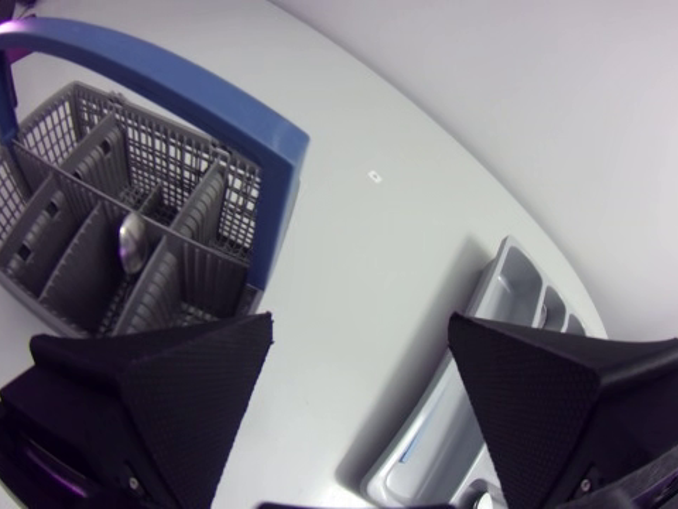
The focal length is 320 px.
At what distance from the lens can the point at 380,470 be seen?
8.31 inches

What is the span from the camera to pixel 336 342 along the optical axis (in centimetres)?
29.0

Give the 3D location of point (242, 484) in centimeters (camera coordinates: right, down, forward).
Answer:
(-7.9, 18.0, 19.7)

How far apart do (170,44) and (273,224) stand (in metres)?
0.50

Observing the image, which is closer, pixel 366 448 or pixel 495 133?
pixel 366 448

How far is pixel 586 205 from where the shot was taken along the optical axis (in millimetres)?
497

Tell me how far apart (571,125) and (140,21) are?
2.714 feet

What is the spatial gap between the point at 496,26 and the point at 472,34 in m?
0.05

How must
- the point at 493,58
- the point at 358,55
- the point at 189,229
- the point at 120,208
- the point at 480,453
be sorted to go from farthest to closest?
the point at 358,55 → the point at 493,58 → the point at 480,453 → the point at 189,229 → the point at 120,208

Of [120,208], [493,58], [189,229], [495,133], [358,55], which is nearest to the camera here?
[120,208]

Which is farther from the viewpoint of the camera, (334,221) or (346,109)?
(346,109)

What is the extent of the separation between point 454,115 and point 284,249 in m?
0.47

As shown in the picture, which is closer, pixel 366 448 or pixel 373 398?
pixel 366 448

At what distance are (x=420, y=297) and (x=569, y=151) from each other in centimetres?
43.0

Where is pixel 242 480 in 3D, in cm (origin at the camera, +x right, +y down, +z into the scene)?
(-7.9, 17.7, 19.9)

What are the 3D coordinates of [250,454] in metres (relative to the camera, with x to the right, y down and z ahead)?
(-0.072, 0.158, 0.213)

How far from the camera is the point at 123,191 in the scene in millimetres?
234

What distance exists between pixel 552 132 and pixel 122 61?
0.63m

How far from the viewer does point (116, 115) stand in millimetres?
176

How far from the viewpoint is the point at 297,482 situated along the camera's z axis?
21.3 centimetres

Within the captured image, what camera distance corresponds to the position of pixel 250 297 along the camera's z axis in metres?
0.16

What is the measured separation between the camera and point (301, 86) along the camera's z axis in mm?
458

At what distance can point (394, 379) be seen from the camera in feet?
0.96
